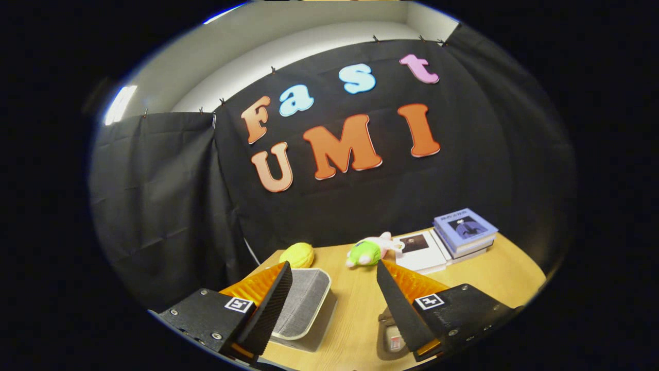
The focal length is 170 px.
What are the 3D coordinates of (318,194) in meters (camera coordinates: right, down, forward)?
(-0.086, 0.010, 0.930)

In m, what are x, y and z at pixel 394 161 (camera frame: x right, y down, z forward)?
(0.300, -0.174, 0.784)

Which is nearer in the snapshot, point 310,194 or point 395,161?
point 395,161

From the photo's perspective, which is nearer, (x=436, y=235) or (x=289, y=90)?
(x=436, y=235)

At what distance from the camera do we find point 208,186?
36.97 inches

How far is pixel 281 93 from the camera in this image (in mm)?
869

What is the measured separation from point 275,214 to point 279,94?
2.952 feet

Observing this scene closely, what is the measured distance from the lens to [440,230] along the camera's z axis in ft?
1.714

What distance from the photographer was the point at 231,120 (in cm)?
101.6

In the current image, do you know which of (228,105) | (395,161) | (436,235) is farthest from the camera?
(228,105)

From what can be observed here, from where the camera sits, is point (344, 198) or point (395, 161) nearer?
point (395, 161)

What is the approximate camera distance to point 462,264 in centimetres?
37.7

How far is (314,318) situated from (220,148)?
1.394 metres

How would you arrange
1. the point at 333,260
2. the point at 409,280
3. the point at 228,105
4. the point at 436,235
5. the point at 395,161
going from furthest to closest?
1. the point at 228,105
2. the point at 395,161
3. the point at 333,260
4. the point at 436,235
5. the point at 409,280

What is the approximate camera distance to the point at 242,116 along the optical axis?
98.7 centimetres

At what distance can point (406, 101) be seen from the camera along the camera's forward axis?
69.5 centimetres

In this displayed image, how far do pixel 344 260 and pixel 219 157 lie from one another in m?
1.241

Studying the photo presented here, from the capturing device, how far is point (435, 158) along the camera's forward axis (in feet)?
2.366

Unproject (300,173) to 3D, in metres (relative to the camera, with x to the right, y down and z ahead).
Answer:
(-0.189, -0.119, 0.935)

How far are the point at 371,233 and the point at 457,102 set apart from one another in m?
0.996

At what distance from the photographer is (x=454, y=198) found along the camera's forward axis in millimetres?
725

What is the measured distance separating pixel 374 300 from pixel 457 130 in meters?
0.939

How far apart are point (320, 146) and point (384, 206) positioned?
0.496 meters
